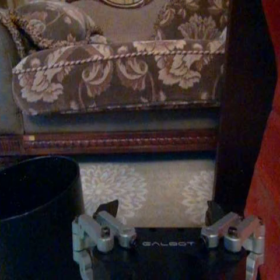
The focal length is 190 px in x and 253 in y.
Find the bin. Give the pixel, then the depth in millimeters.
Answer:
(22,204), 536 millimeters

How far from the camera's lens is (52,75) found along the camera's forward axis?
84.2cm

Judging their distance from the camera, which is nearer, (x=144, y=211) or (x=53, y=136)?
(x=144, y=211)

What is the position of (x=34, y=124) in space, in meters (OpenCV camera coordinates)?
(-0.530, -0.060, 0.985)

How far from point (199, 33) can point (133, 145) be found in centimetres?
80.8

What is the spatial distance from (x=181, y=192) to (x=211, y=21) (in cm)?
99.3

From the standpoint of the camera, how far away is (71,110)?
2.859ft

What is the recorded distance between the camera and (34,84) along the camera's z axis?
2.787 ft

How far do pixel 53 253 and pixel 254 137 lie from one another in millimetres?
581

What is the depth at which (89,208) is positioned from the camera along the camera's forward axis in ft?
2.597

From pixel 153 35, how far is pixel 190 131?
2.393 feet

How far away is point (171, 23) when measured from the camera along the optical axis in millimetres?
1339

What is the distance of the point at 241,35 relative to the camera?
495mm

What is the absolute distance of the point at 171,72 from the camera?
2.649ft

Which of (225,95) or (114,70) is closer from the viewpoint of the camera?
(225,95)

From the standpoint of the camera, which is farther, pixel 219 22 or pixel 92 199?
pixel 219 22

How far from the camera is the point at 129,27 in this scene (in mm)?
1591

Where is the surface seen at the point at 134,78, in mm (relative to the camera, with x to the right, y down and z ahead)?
(-20, -198, 820)
